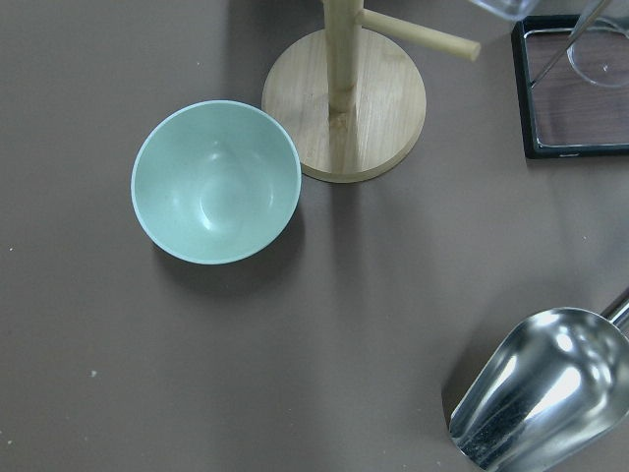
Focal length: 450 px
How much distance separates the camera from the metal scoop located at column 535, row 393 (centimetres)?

That's 34.9 centimetres.

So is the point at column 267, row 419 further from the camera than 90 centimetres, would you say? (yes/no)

no

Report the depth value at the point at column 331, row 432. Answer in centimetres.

Roughly 37.2 centimetres from the viewpoint.

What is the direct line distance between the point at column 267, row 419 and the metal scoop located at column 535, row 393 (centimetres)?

Best guess: 21.2 centimetres.

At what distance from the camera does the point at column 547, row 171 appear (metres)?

Its depth is about 0.409 metres.

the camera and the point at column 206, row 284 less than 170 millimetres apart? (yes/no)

no

